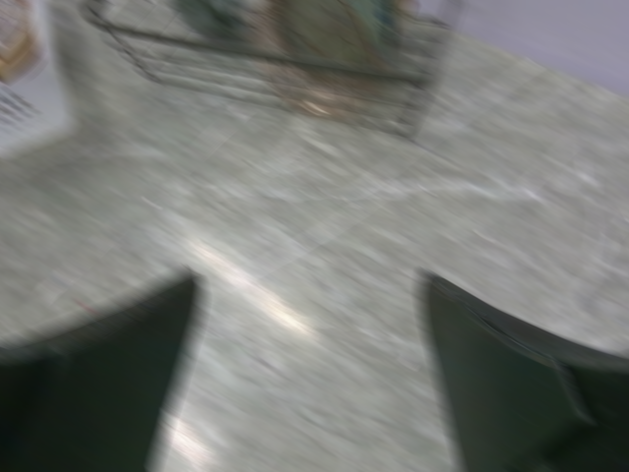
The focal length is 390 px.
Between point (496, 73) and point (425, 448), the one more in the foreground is point (425, 448).
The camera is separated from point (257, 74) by 52.4 centimetres.
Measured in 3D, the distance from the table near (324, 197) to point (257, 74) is 21.9 centimetres.
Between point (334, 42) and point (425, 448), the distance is 40.5 centimetres.
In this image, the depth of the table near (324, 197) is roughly 43.2 centimetres.
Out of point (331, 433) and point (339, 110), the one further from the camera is point (339, 110).
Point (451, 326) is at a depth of 11.4 centimetres.
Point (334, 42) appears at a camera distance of 42.1 centimetres.
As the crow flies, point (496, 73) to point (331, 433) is 47.1 centimetres.
